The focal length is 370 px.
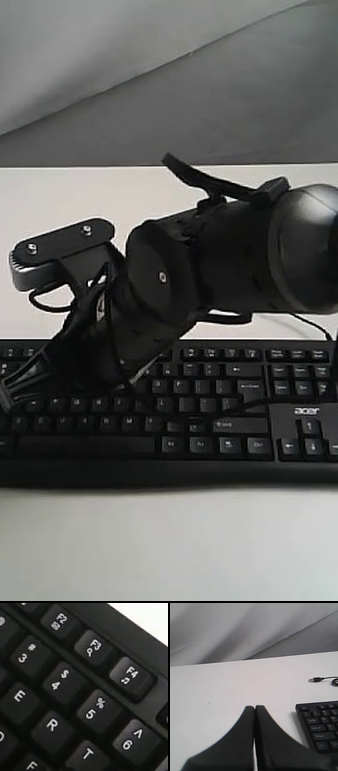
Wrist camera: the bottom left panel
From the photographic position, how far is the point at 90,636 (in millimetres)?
158

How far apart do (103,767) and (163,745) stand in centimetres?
2.5

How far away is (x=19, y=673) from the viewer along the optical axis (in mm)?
160

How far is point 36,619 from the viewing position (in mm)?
164

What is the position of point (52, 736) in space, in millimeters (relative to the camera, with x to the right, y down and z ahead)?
(-13, 20, 151)

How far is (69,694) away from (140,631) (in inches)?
1.58

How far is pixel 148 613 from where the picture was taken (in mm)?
181

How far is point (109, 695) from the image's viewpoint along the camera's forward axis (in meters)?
0.15

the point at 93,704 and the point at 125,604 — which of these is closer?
the point at 93,704

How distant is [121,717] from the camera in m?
0.15

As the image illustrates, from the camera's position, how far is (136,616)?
18.2 centimetres

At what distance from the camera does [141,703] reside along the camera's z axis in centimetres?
15.3

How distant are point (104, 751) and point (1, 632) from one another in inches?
2.71

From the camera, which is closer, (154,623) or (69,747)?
(69,747)

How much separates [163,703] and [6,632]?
0.07 m

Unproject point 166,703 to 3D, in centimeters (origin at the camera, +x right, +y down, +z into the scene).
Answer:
(3.3, 0.7, 15.2)

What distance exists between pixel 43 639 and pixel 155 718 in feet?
0.19

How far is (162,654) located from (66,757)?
0.191 ft

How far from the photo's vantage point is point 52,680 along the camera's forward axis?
0.16 metres

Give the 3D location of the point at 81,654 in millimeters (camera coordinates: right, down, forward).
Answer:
(-1, -14, 157)
